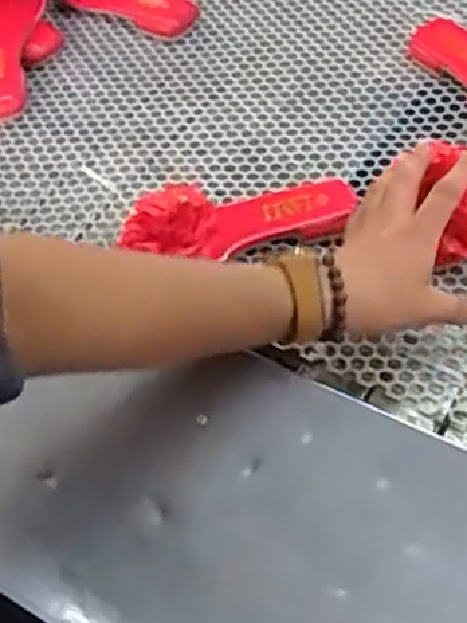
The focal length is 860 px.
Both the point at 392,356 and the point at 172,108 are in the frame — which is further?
the point at 172,108

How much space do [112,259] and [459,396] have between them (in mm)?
291

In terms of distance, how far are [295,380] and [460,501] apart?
14.8 cm

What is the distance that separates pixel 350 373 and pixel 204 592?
0.21 metres

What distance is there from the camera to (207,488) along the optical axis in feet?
2.04

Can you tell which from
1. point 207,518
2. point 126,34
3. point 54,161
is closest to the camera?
point 207,518

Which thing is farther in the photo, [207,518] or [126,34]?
[126,34]

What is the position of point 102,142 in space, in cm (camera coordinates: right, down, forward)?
(-13.8, -17.8, 92.8)

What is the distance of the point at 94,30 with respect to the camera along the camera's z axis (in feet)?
3.43

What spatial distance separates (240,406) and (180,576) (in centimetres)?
12.9

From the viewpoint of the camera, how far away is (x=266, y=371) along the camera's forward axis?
25.59 inches

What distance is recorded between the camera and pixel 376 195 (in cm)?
68.7

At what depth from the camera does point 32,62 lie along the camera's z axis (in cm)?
100.3

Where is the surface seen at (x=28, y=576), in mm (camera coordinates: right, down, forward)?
(-139, 181, 594)

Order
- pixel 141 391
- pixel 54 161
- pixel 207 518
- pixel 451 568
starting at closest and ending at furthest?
1. pixel 451 568
2. pixel 207 518
3. pixel 141 391
4. pixel 54 161

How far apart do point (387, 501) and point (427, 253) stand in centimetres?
18.5

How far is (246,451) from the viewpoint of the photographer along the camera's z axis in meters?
0.62

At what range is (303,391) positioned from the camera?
0.63 metres

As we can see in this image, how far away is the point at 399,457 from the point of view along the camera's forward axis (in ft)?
1.94

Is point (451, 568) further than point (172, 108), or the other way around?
point (172, 108)

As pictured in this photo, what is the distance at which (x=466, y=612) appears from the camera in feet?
1.76

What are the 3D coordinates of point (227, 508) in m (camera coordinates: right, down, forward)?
(-0.004, 0.140, 0.612)

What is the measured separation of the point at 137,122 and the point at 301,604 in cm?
57.6
